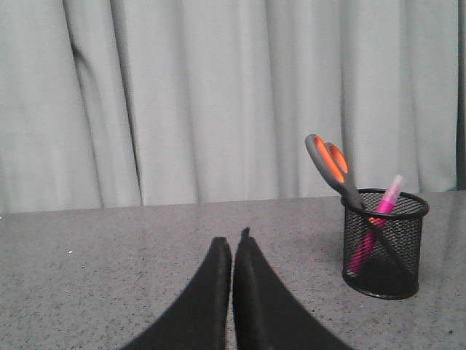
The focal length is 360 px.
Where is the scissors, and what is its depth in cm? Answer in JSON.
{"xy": [329, 160], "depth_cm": 41.2}
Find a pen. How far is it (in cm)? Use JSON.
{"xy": [386, 205], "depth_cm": 41.5}
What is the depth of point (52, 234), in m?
0.56
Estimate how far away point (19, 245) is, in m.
0.53
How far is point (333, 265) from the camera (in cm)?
45.3
